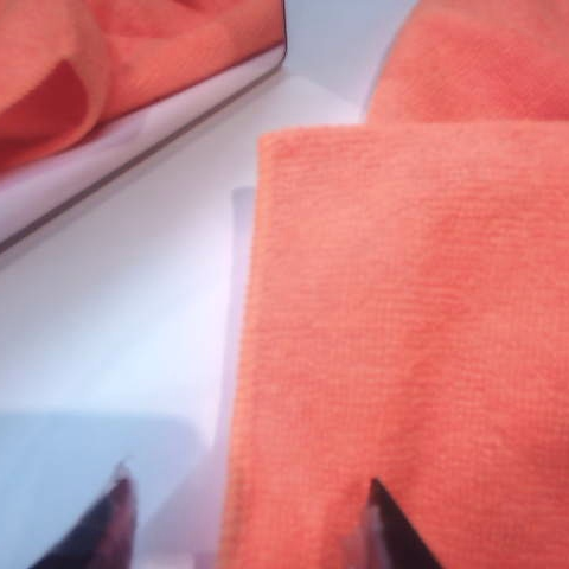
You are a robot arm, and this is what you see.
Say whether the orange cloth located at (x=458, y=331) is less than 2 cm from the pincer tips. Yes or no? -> No.
